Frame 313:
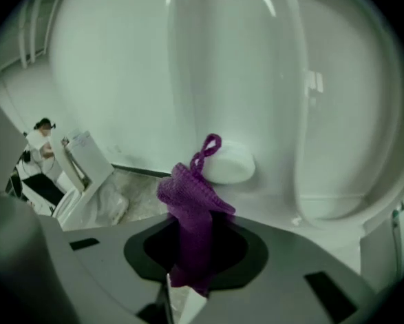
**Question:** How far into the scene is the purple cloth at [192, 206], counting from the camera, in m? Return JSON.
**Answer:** {"answer_m": 0.093}

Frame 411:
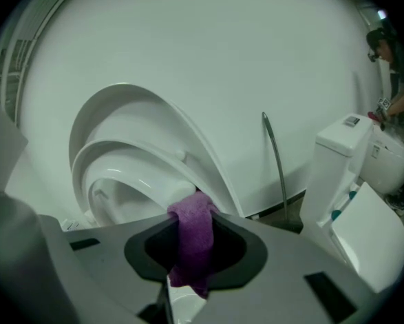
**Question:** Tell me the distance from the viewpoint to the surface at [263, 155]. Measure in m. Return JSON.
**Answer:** {"answer_m": 0.526}

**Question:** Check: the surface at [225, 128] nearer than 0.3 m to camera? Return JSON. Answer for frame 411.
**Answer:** {"answer": false}

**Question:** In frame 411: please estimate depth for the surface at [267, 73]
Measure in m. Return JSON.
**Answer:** {"answer_m": 0.353}

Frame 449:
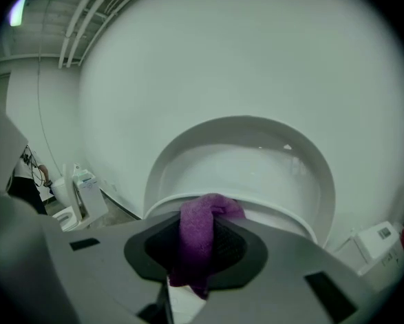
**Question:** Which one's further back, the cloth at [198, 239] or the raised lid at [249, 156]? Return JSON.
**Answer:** {"answer": "raised lid"}

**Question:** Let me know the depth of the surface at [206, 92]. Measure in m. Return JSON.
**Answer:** {"answer_m": 0.419}

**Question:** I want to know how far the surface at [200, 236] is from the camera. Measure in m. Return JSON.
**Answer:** {"answer_m": 0.081}

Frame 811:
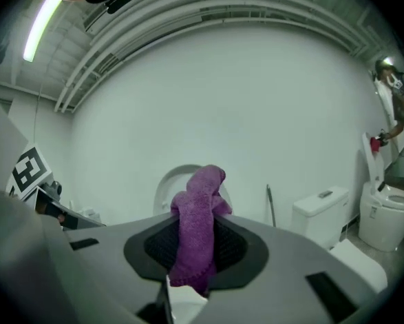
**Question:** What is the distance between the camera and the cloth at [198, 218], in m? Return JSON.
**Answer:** {"answer_m": 0.083}

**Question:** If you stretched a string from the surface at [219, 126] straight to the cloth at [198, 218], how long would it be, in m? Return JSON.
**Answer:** {"answer_m": 0.753}

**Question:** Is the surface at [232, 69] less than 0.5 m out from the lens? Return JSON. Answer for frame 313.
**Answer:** {"answer": true}

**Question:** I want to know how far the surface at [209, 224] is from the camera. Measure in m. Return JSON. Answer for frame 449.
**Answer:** {"answer_m": 0.085}

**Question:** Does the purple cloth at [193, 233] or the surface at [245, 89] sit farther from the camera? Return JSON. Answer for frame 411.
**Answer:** {"answer": "surface at [245, 89]"}

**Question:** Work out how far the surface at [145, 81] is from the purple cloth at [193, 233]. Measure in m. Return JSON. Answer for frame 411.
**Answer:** {"answer_m": 0.561}

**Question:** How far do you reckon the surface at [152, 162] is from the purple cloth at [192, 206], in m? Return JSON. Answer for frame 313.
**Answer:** {"answer_m": 0.893}

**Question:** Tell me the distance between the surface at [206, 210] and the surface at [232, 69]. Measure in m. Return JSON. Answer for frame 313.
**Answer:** {"answer_m": 0.454}

